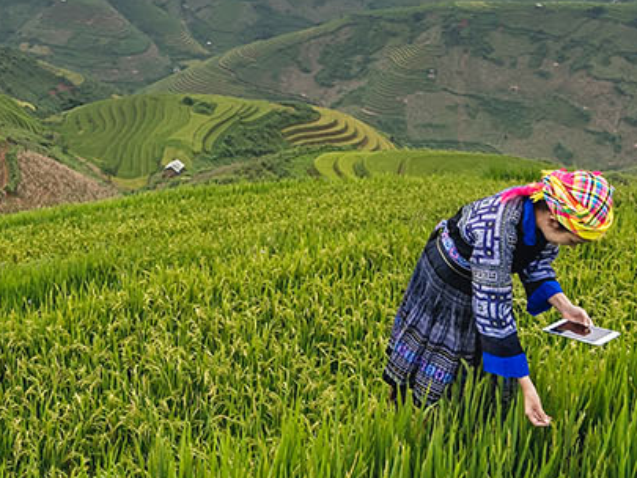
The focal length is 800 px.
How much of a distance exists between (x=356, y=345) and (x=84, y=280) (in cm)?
379

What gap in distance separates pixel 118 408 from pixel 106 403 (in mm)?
97

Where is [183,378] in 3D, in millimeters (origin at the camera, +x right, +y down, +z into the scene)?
(-974, 974, 5488)

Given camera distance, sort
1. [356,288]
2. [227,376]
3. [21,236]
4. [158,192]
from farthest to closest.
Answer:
[158,192]
[21,236]
[356,288]
[227,376]

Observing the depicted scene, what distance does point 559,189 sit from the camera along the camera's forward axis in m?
4.16

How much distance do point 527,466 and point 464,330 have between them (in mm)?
1103

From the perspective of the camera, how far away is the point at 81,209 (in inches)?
722

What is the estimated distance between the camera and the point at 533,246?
4381mm

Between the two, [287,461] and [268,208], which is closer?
[287,461]

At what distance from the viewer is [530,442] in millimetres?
3761

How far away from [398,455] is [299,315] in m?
3.63

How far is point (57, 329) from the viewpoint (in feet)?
20.3

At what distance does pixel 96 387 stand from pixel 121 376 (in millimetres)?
191

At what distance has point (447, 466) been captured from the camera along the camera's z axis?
10.9 ft

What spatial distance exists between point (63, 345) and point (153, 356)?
787 mm

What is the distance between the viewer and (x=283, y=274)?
27.2ft

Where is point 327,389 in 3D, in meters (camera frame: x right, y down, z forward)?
(0.00, 0.96, 5.27)

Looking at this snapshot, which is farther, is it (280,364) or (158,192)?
(158,192)

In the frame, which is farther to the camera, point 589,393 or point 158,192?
point 158,192

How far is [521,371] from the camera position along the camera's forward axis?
395cm

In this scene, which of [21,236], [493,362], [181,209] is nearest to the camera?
[493,362]

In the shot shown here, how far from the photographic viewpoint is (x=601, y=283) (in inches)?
338

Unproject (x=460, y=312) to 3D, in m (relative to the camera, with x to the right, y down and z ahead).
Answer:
(0.68, 0.39, 4.58)
